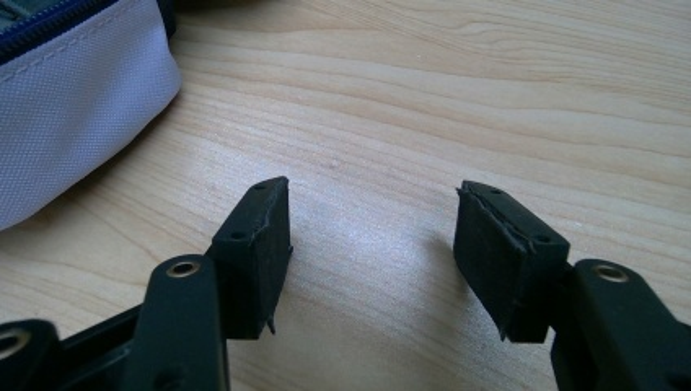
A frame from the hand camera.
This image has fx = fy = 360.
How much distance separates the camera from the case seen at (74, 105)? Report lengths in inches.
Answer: 4
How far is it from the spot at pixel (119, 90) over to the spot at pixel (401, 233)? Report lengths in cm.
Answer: 10
